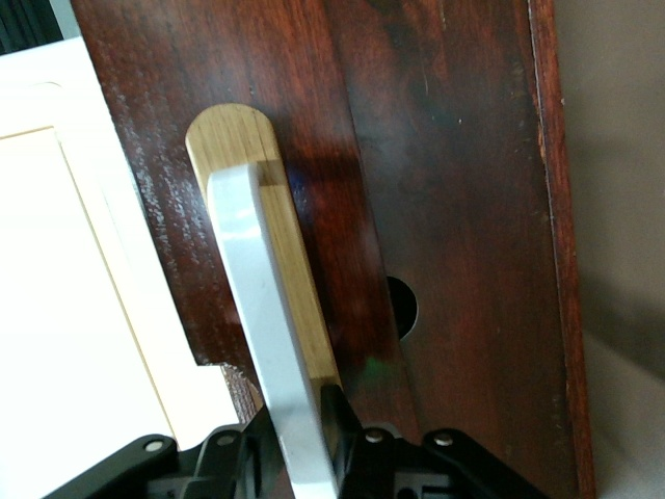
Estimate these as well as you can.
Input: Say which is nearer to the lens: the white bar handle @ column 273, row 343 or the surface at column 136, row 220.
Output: the white bar handle @ column 273, row 343
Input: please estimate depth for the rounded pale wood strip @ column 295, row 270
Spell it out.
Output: fourteen centimetres
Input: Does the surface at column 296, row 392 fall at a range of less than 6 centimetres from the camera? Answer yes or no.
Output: no
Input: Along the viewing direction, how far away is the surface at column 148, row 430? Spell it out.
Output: twenty-four centimetres
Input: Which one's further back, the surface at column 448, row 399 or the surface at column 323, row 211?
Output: the surface at column 448, row 399
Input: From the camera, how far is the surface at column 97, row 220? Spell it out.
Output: twenty-one centimetres
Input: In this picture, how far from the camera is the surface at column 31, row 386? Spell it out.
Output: twenty-three centimetres
